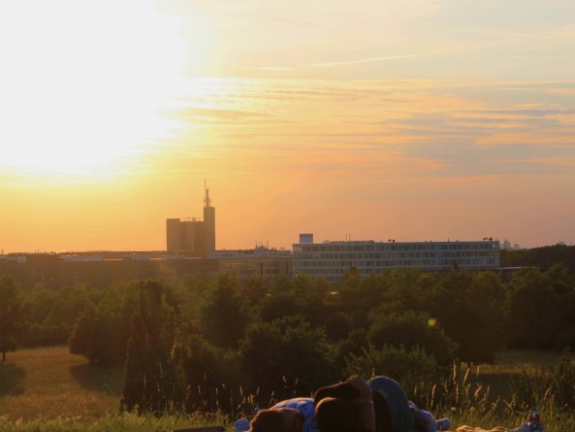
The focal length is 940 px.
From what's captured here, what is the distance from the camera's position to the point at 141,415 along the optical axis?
13367 mm

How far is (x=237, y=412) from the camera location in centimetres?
1840

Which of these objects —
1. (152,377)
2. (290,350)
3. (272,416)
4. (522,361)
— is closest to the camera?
(272,416)

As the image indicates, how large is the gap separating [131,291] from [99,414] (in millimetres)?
24428

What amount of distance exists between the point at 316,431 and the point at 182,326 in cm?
3074

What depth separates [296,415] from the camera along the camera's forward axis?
28.9 feet

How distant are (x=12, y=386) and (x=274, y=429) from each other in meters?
36.8

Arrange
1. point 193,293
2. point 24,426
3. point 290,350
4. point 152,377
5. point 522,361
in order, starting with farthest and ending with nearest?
point 193,293 > point 522,361 > point 290,350 > point 152,377 > point 24,426

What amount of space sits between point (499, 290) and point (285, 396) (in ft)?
154

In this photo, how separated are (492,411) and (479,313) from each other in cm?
3803

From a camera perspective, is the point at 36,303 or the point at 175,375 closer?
the point at 175,375

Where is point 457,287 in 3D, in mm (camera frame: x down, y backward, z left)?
(3877, -50403, -9166)

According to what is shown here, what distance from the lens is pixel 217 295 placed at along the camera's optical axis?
5162 centimetres

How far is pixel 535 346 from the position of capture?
63398 mm

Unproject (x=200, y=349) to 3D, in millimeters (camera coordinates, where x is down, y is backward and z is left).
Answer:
(4136, -29077, 2694)

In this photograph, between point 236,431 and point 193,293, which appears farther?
point 193,293

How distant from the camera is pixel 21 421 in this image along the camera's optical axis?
1162cm

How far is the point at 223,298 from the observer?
51392 millimetres

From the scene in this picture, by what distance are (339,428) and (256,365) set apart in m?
22.3

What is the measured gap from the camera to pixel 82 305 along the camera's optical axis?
245ft

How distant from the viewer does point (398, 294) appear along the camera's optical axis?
2284 inches

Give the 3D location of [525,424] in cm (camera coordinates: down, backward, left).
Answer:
(202, -902, -230)

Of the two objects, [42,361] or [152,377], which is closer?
[152,377]
